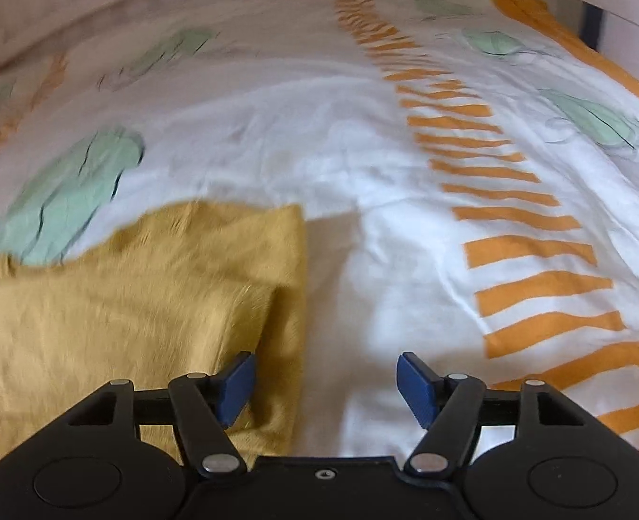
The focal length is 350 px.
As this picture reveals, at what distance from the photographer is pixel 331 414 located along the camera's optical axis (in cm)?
13.9

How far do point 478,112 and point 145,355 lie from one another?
13.48 inches

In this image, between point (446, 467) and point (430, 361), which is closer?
point (446, 467)

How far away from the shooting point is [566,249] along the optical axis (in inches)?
6.60

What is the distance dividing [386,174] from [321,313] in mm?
114

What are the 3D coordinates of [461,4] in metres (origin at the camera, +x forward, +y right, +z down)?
(0.618, 0.323, -0.603)

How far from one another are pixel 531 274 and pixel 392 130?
0.17 metres

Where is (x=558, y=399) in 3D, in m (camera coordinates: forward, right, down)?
(0.071, 0.062, 0.035)

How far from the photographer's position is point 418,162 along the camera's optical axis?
0.24 metres

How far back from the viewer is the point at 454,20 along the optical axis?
550mm

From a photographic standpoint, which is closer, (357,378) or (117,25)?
(357,378)

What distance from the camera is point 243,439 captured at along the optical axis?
128 mm

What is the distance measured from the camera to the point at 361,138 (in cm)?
27.0

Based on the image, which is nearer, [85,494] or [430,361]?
[85,494]

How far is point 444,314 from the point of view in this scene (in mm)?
162

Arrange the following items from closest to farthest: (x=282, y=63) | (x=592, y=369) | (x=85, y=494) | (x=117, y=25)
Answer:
(x=85, y=494)
(x=592, y=369)
(x=282, y=63)
(x=117, y=25)

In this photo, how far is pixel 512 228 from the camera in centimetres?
18.1

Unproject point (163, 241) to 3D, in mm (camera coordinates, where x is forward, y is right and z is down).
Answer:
(206, -97, -12)

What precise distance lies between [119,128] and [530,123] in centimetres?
46.0

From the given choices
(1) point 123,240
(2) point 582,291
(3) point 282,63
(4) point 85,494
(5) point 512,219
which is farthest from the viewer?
(3) point 282,63

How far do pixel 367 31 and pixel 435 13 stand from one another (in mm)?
223

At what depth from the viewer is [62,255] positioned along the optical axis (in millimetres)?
230

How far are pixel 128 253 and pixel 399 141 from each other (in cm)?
21.3
